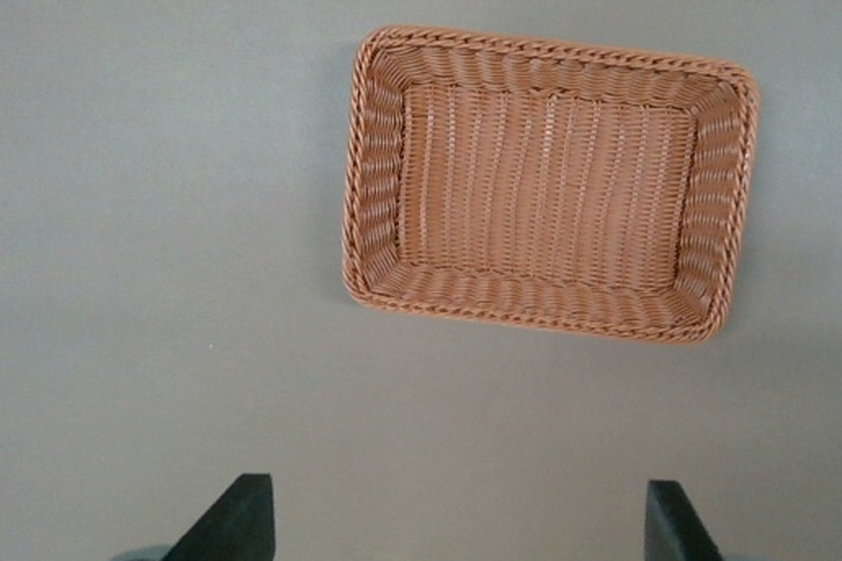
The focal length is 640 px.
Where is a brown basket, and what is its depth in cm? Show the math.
Location: (540, 182)
Edges: (348, 161), (744, 207)
Size in the image = √((744 − 348)² + (207 − 161)²) = 399 px
Actual size ≈ 34.3 cm
Distance from the camera = focal length × actual size / size in the image = 640 × 34.3 / 399 = 55.0 cm
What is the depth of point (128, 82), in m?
0.603
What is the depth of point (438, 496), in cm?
66.0
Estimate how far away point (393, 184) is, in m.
0.600
